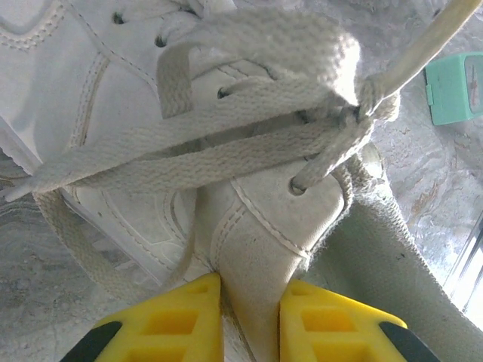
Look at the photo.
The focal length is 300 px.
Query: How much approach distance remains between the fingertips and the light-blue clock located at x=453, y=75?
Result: 8.4 in
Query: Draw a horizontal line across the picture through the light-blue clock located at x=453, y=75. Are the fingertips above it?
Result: no
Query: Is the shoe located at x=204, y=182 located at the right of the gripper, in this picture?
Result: no
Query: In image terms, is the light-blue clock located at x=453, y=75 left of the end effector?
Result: no
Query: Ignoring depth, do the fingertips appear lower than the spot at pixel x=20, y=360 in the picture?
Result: no
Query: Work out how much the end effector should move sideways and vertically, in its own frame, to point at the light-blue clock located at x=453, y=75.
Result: right by 7.3 in, up by 1.7 in
